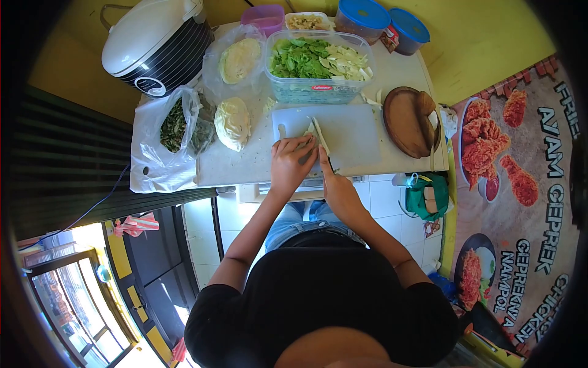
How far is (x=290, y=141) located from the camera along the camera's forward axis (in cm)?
37.5

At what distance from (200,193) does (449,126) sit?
1.879 meters

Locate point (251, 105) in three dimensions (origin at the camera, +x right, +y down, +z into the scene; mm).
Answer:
(-107, -177, 405)

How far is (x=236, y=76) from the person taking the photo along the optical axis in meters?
0.373

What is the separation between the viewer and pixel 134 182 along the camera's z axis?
1.248 feet

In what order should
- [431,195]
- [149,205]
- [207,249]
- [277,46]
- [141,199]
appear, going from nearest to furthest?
1. [277,46]
2. [141,199]
3. [149,205]
4. [431,195]
5. [207,249]

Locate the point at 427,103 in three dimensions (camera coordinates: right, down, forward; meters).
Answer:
(0.332, -0.199, 0.368)

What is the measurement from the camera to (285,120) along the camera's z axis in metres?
0.408

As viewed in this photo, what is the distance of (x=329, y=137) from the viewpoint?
41.0 cm

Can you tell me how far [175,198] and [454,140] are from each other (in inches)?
79.11

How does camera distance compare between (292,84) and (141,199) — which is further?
(141,199)

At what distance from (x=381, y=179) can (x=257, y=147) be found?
4.040 feet

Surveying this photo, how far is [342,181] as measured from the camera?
0.343 meters

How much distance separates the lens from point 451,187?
1265 mm

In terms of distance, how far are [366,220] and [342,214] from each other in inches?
1.87

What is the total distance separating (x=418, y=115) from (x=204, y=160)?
1.802 ft

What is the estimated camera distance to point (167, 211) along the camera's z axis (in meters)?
1.189

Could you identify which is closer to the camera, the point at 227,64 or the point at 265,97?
the point at 227,64

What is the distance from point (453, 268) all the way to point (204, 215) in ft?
7.206

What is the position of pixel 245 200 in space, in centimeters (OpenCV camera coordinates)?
(-12.1, 4.4, 42.7)

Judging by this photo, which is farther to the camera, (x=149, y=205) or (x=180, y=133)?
(x=149, y=205)

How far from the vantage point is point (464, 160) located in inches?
42.58

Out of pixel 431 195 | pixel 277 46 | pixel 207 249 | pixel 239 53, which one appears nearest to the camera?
pixel 277 46
